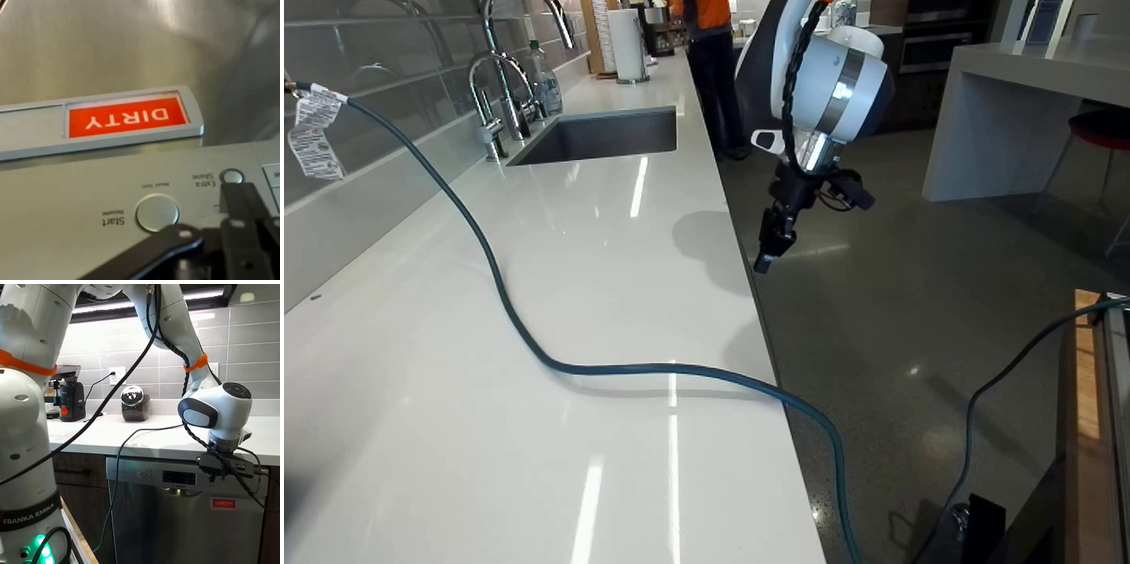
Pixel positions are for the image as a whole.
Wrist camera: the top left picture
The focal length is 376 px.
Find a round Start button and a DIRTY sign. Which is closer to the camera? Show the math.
Round Start button: pixel (157, 212), depth: about 18.5 cm
DIRTY sign: pixel (129, 114), depth: about 25.0 cm
Compare the depths: 18.5 < 25.0
Closer to the camera: round Start button
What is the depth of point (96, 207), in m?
0.189
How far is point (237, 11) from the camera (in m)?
0.428
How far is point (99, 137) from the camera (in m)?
0.229
